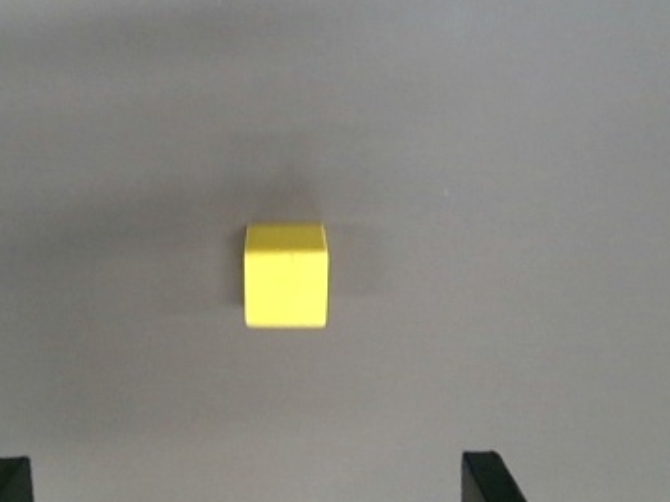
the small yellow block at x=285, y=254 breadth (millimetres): 49
